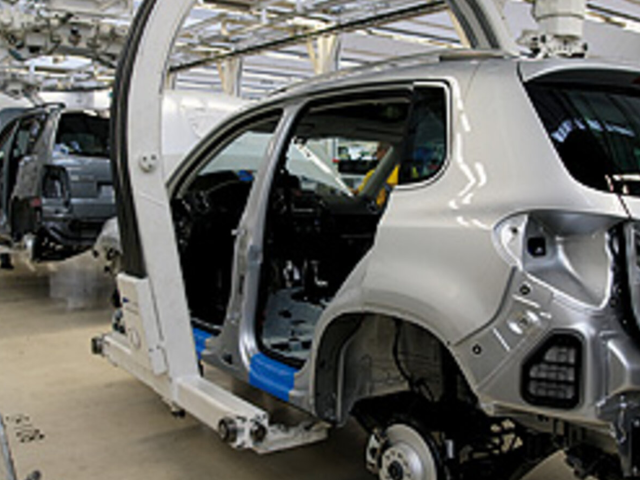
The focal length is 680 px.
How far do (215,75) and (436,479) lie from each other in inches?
1120

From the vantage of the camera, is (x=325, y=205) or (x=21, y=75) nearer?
(x=325, y=205)

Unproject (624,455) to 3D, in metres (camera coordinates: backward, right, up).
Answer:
(-1.63, 0.73, -0.52)

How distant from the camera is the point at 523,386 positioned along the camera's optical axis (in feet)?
5.48

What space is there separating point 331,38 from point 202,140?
12518 millimetres

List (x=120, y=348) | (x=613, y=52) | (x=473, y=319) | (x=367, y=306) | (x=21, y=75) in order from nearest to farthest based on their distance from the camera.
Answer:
(x=473, y=319), (x=367, y=306), (x=120, y=348), (x=21, y=75), (x=613, y=52)

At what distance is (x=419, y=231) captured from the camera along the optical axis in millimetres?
1941

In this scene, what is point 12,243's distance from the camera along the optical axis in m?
6.76

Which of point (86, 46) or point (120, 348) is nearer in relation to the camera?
point (120, 348)

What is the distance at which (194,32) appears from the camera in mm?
16370

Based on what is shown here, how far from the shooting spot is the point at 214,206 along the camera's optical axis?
143 inches

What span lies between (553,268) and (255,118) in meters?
1.73

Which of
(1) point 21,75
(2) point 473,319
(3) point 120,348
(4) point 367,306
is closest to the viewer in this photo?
(2) point 473,319

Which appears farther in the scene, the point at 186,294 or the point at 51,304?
the point at 51,304

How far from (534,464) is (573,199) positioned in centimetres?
88

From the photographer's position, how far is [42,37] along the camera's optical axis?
676 centimetres

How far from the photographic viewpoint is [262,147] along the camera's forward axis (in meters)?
4.88

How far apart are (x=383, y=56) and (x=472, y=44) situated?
1776cm

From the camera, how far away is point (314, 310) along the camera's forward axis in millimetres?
3367

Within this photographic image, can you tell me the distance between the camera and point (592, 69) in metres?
1.94

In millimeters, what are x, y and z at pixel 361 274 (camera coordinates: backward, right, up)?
(-2132, 131, -108)

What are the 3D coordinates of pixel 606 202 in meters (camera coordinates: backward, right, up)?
(-1.65, 0.71, 0.09)

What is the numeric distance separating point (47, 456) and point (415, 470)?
1.84 meters
